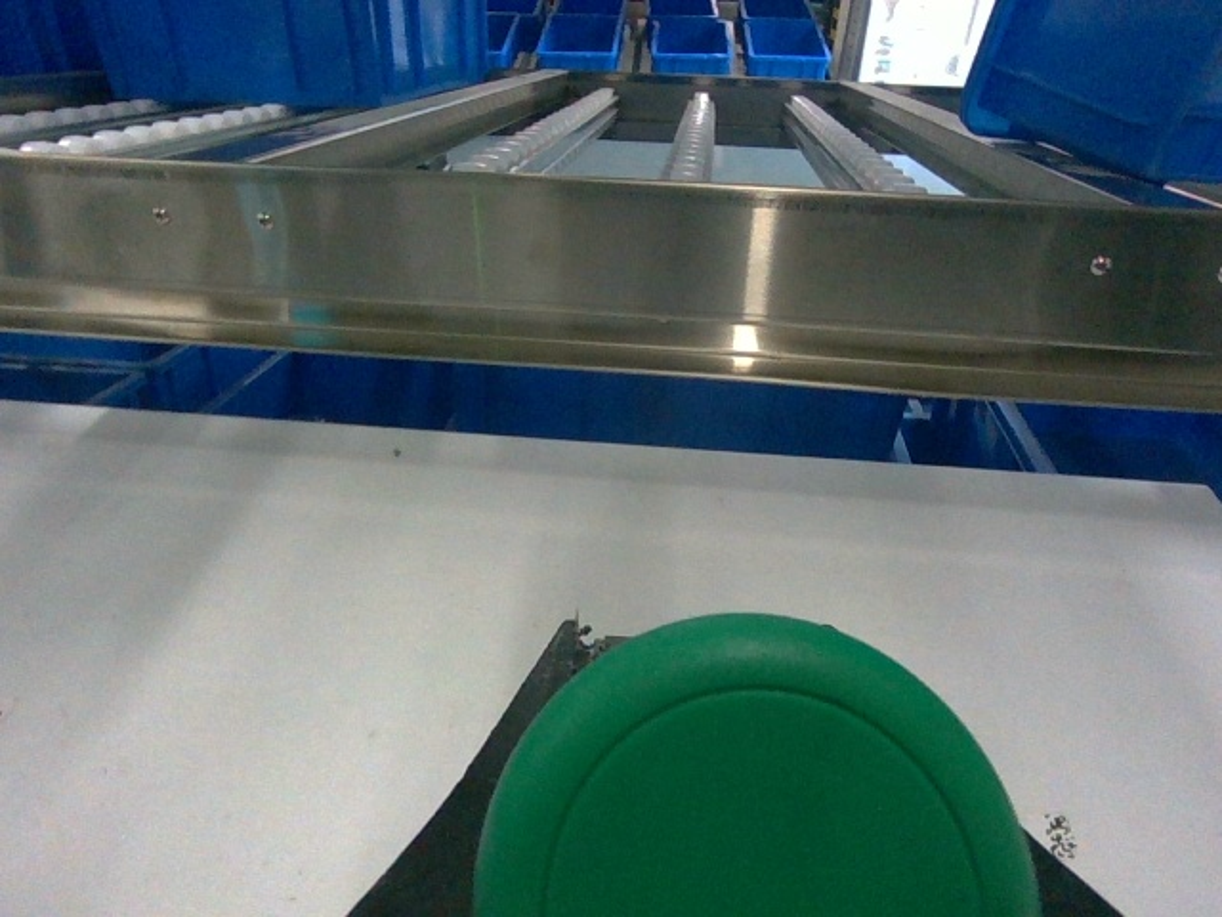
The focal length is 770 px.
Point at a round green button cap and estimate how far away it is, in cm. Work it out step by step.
Position in the image: (739, 765)
Endpoints: (508, 766), (990, 766)
Size in pixels = 990 - 508 = 482 px
True size ≈ 4.1 cm
Distance from the camera = focal length · true size / size in pixels = 770 · 4.1 / 482 = 6.5 cm
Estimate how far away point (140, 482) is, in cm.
46.6
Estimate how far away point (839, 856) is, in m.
0.061
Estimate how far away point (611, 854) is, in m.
0.063
